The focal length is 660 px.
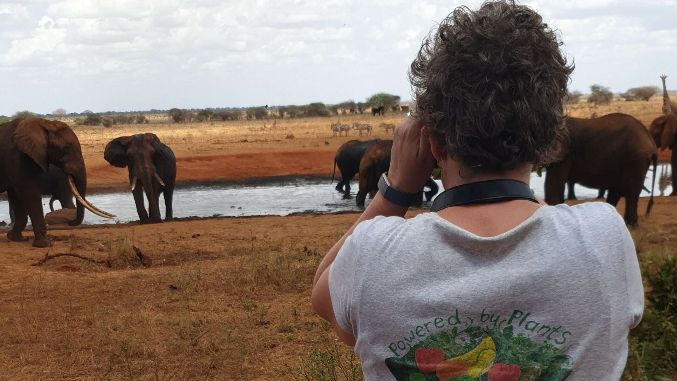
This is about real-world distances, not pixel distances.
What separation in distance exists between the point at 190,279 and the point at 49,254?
327 cm

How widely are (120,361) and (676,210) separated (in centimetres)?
1188

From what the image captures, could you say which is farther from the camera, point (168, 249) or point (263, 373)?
point (168, 249)

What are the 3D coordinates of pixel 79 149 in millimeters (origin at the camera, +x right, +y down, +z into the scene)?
(-4219, -670, 10789)

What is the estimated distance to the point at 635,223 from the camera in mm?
11344

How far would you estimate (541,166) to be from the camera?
1592mm

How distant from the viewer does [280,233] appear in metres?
11.3

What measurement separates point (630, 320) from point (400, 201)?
1.85 ft

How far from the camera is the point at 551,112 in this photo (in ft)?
4.70

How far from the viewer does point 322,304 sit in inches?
60.7

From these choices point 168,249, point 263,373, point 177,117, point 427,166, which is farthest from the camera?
point 177,117

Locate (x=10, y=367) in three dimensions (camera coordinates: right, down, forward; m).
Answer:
(-2.36, 1.27, 4.77)

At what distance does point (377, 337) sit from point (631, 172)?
419 inches

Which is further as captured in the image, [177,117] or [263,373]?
[177,117]

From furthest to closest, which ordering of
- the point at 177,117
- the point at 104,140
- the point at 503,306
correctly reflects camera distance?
1. the point at 177,117
2. the point at 104,140
3. the point at 503,306

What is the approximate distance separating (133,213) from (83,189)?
5.98m

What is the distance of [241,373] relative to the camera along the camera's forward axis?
4.68 m

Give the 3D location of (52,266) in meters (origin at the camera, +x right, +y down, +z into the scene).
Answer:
(-3.65, 0.97, 8.45)

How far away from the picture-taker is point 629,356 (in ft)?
12.0

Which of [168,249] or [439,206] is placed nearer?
[439,206]

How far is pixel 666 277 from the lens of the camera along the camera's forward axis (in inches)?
183

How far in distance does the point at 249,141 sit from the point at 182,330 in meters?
31.7

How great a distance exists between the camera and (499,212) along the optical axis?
1369 mm
